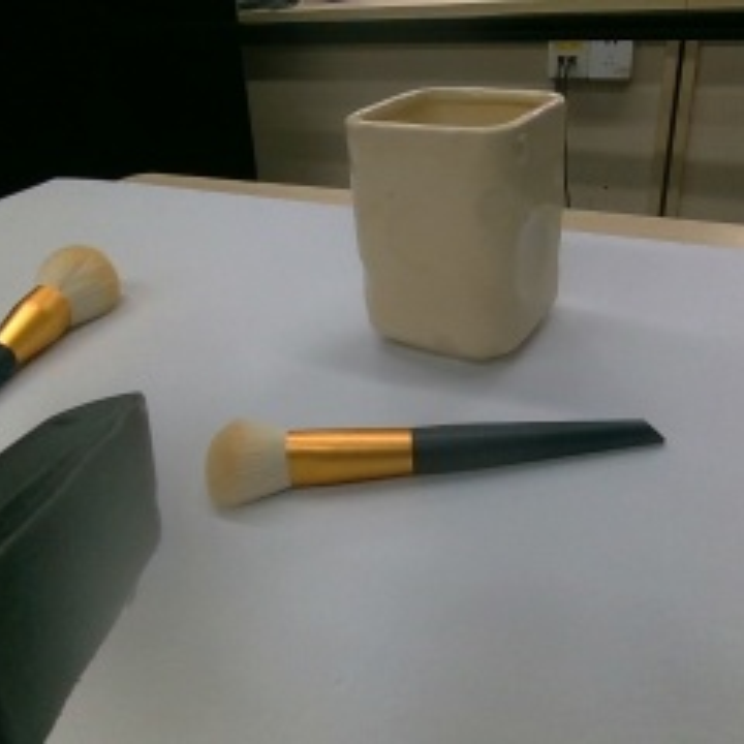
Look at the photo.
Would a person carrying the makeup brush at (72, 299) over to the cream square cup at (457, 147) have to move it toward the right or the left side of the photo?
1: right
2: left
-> 1
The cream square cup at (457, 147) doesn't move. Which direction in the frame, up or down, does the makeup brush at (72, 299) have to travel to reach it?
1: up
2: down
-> 1
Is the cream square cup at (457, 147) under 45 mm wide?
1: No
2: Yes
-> 1
